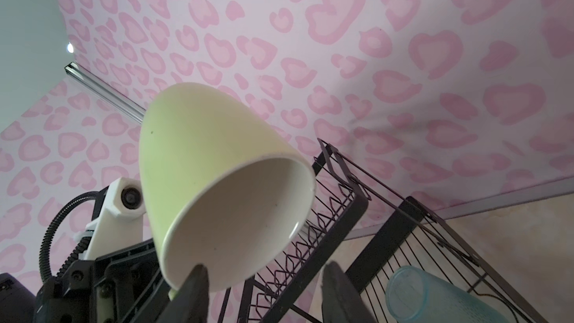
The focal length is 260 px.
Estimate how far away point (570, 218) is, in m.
0.317
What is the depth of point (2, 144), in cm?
70.0
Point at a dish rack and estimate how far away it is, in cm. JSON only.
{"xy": [415, 238], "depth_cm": 49.1}
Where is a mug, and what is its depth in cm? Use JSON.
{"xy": [199, 191], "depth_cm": 10.3}
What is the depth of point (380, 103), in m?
0.423
